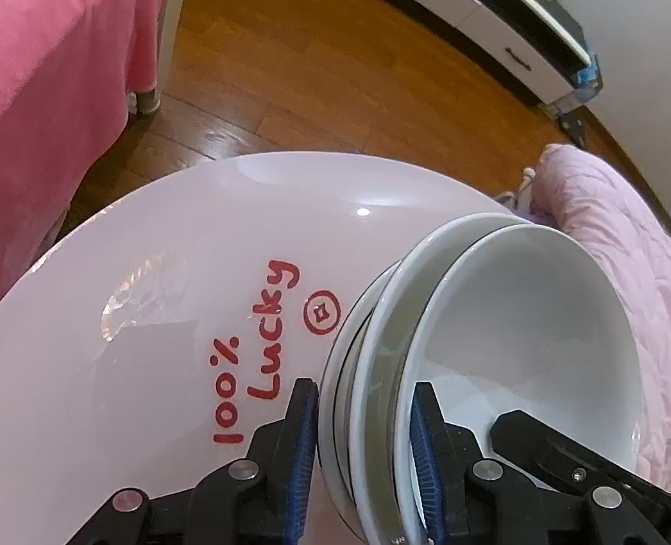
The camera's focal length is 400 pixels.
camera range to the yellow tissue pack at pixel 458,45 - Not in view
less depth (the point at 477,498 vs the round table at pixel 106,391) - The point at 477,498
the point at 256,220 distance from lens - 0.179 metres
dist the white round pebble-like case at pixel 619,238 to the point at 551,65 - Can't see any white round pebble-like case
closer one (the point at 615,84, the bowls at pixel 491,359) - The bowls at pixel 491,359
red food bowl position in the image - No red food bowl in view
